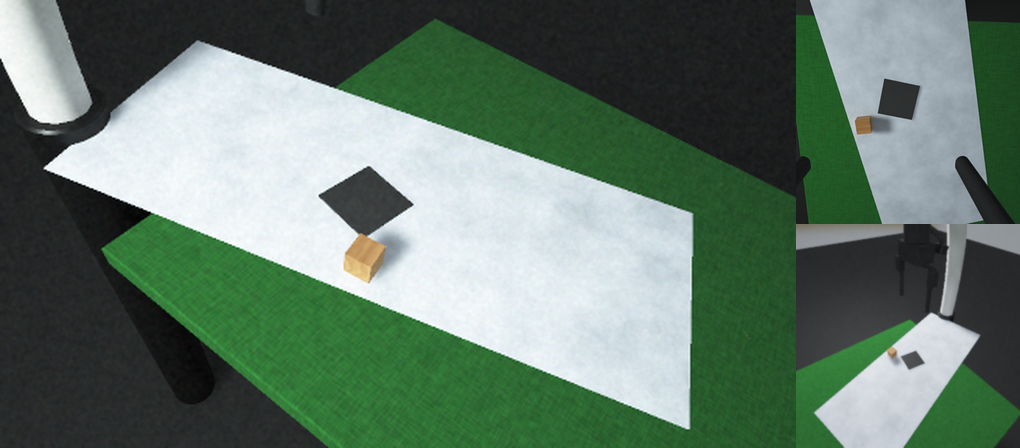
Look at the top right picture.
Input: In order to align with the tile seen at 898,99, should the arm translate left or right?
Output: Right
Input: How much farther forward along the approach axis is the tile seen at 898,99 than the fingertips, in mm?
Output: ~250 millimetres
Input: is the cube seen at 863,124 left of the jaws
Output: Yes
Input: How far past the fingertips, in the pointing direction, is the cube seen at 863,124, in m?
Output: ~0.222 metres
